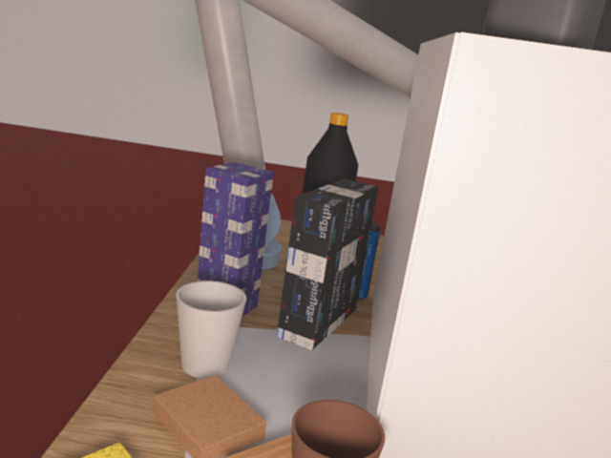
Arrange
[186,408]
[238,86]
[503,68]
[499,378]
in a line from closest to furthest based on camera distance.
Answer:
1. [503,68]
2. [499,378]
3. [186,408]
4. [238,86]

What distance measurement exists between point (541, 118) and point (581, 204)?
7.8 cm

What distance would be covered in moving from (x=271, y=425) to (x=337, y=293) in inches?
9.83

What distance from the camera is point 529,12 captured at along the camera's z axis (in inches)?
18.17

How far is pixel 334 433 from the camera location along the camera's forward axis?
0.538 meters

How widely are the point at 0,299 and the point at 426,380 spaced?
211.5 cm

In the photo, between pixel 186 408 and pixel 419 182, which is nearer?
pixel 419 182

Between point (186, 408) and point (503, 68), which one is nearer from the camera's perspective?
point (503, 68)

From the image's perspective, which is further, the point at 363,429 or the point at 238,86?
the point at 238,86

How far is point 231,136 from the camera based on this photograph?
0.971m

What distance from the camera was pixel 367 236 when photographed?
0.885 m

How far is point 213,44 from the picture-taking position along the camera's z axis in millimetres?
917

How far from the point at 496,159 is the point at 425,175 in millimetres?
58

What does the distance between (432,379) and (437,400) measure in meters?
0.023

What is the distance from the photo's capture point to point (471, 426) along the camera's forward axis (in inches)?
20.54

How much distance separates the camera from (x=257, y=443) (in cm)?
59.9

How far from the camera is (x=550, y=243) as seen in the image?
460 mm

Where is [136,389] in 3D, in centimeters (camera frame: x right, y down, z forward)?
(-20.0, 19.1, 65.8)

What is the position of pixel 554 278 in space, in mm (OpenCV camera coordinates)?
(210, 41, 468)

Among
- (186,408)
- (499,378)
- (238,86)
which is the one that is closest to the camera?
(499,378)

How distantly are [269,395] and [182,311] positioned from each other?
14.8cm

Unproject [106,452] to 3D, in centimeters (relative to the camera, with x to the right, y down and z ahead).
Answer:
(-18.7, 21.1, 52.2)

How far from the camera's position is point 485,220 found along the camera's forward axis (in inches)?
18.18
